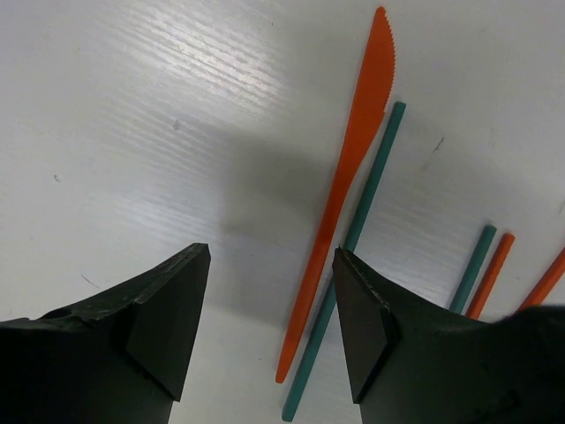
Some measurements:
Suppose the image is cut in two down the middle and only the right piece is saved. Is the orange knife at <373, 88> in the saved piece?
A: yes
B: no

A

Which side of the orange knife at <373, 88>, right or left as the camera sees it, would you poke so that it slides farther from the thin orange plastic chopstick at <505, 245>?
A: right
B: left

A

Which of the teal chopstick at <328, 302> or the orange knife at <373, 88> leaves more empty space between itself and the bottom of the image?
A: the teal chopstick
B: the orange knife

B

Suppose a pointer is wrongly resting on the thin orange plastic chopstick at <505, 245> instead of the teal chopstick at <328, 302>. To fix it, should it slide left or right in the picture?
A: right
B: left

B

